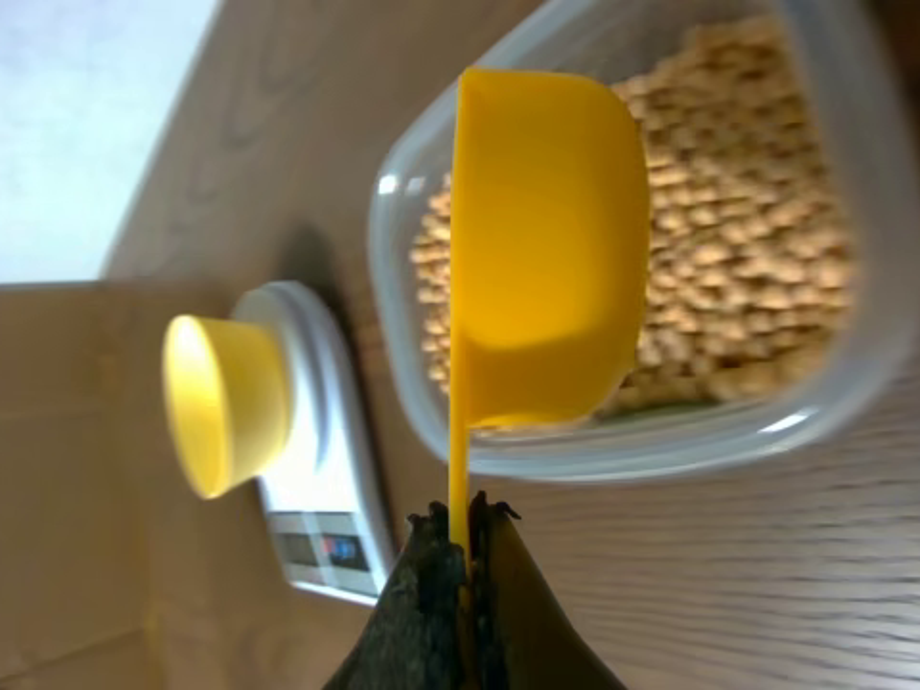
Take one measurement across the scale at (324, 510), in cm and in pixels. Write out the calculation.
Actual size ≈ 21.8 cm
Edge pixels: (272, 282), (344, 598)
Apparent size = sqrt((344 - 272)^2 + (598 - 282)^2) = 324 px
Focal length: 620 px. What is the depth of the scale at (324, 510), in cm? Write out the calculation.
Depth = focal length * actual size / apparent size = 620 * 21.8 / 324 = 41.7 cm
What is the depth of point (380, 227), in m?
0.230
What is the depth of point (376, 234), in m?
0.232
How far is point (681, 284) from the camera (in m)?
0.162
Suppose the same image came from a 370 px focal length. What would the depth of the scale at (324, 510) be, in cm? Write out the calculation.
Depth = focal length * actual size / apparent size = 370 * 21.8 / 324 = 24.9 cm
